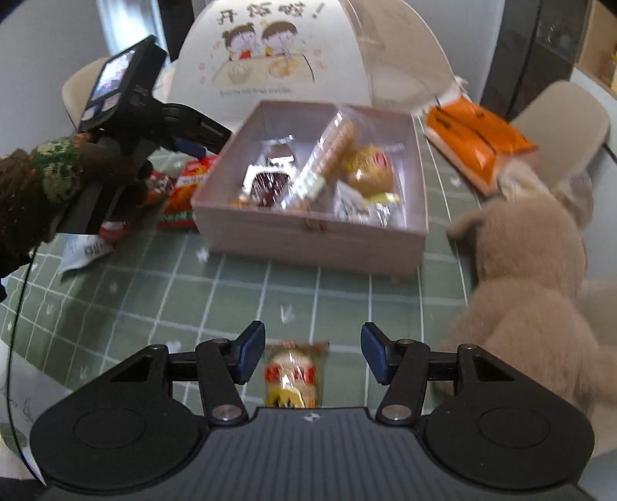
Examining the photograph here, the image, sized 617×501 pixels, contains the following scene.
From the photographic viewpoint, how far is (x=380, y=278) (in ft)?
0.853

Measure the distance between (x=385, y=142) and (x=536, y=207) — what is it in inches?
8.45

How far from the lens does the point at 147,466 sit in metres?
0.035

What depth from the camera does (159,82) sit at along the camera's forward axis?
61.0 centimetres

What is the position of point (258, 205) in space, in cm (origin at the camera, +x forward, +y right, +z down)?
(29.8, -5.5, -5.8)

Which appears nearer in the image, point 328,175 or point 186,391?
point 186,391

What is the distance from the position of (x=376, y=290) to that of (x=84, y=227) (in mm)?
269

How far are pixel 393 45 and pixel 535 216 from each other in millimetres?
498

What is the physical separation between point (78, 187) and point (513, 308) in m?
0.331

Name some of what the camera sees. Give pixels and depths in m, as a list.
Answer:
- pink box (308, 235): 0.232 m
- orange tissue pack (477, 142): 0.301 m
- white wrapper (83, 250): 0.270 m
- beige plush toy (528, 277): 0.166 m

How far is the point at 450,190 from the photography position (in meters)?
0.328

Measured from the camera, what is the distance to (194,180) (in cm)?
32.5

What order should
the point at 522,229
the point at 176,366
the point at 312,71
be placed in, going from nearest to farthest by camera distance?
the point at 176,366 → the point at 522,229 → the point at 312,71

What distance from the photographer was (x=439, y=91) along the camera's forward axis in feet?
1.671

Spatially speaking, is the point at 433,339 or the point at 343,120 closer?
the point at 433,339

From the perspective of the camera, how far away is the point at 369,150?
30.7 centimetres

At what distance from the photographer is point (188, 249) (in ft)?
0.927

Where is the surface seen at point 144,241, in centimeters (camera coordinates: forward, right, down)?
(29.1, -19.0, -2.2)
